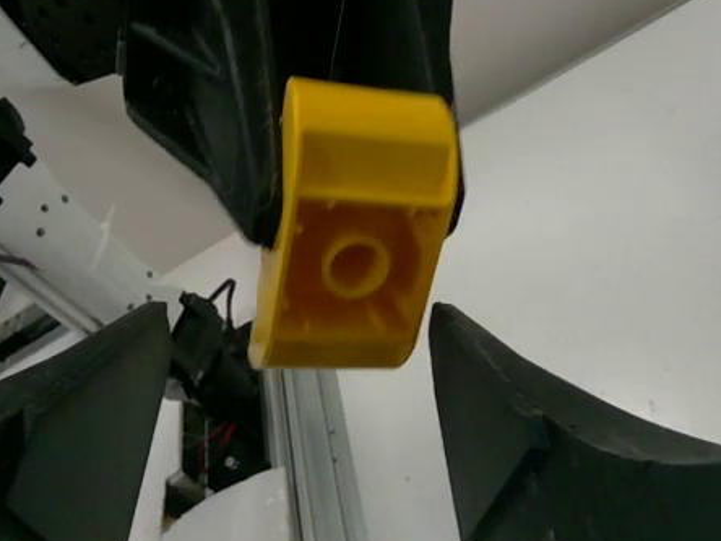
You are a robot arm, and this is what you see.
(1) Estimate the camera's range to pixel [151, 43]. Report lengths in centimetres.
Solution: 15.8 cm
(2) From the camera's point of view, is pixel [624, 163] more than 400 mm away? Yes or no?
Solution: Yes
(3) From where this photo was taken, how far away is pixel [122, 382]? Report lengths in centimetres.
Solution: 11.3 cm
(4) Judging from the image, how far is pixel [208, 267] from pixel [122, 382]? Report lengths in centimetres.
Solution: 80.0 cm
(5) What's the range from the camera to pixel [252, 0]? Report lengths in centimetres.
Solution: 12.7 cm
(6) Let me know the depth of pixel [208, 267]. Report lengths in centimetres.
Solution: 89.4 cm
